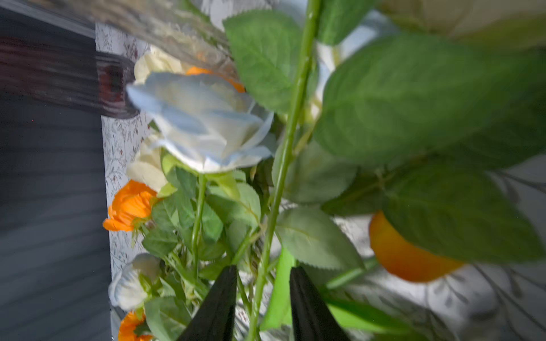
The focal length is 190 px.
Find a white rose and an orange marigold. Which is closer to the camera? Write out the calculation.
White rose: at (211, 121), depth: about 8.5 cm
Orange marigold: at (131, 205), depth: about 26.7 cm
Compare the depths: 8.5 < 26.7
Closer: white rose
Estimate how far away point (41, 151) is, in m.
0.487
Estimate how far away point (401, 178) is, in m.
0.087
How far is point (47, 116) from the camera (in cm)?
49.6
